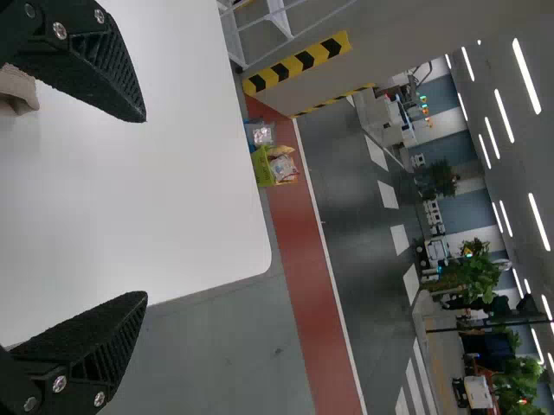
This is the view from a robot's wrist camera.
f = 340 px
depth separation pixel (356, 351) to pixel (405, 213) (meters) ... 5.6
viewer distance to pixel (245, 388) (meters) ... 1.7
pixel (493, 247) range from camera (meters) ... 12.1
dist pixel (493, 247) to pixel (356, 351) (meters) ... 11.2
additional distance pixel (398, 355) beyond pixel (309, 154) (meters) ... 1.0
